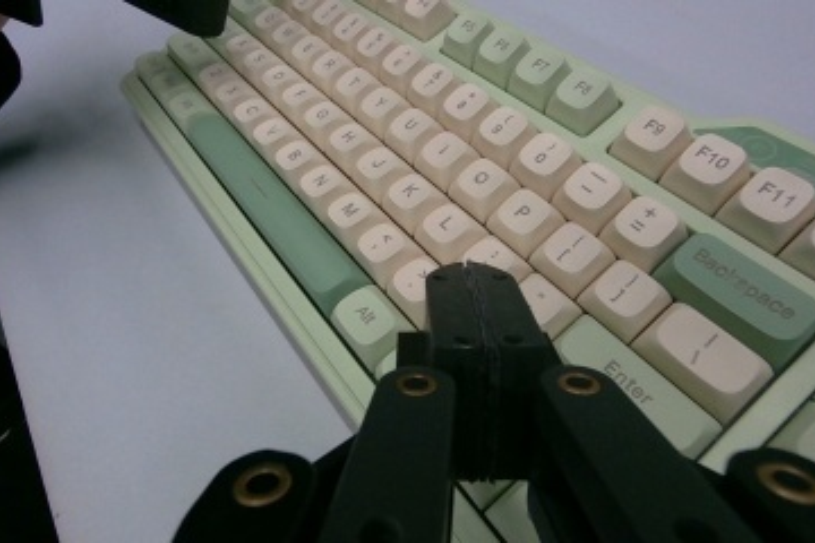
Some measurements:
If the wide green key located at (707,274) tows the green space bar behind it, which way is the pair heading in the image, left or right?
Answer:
Right
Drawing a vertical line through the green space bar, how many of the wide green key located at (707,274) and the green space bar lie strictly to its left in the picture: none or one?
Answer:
None
